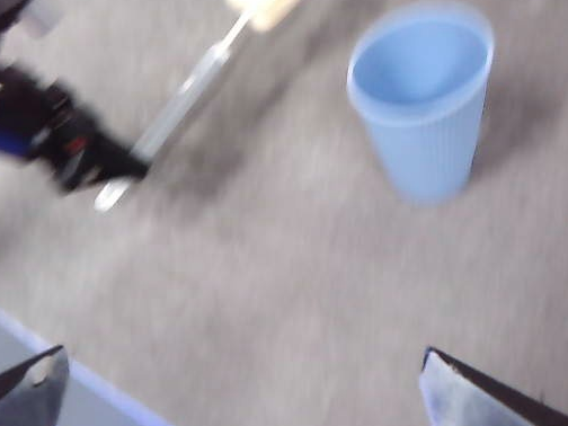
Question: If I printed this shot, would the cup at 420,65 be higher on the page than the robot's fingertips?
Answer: yes

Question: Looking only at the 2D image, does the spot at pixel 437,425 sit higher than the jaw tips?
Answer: no

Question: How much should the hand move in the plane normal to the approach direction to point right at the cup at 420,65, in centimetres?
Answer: right by 11.4cm; up by 7.1cm

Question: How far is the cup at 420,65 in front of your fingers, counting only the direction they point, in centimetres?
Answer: 24.4cm

